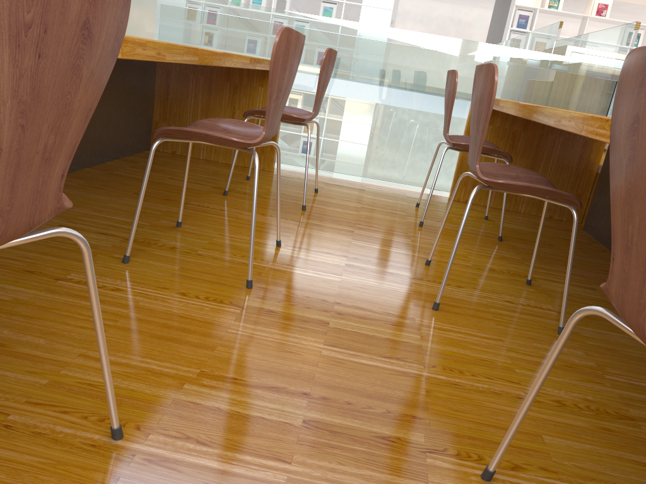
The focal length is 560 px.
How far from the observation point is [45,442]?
0.86 m

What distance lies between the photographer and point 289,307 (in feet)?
4.82

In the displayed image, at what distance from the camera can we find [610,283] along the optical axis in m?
0.70

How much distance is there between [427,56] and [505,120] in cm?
56

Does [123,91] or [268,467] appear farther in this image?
[123,91]

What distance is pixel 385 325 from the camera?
1461 millimetres

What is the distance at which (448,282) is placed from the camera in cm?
187

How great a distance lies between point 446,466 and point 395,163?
248 centimetres

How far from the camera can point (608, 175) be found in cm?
288

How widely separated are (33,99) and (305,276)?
1217 millimetres

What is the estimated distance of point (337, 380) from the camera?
116 centimetres

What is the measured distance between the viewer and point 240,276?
1.62 meters

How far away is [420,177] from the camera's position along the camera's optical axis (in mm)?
3294

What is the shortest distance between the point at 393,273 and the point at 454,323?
361 mm

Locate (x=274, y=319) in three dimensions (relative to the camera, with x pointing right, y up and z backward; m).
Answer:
(-0.12, -0.19, -1.39)

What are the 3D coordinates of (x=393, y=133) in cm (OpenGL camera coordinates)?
(41, 63, -323)

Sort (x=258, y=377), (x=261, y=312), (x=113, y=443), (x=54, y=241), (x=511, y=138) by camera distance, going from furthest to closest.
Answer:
1. (x=511, y=138)
2. (x=54, y=241)
3. (x=261, y=312)
4. (x=258, y=377)
5. (x=113, y=443)

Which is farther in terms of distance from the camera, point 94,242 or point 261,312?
point 94,242

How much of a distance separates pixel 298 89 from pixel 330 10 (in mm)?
5978

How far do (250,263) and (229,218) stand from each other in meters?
0.67

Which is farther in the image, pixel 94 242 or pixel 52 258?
pixel 94 242

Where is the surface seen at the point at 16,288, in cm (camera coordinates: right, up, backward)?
(-73, -11, -132)

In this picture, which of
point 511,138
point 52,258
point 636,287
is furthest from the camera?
point 511,138
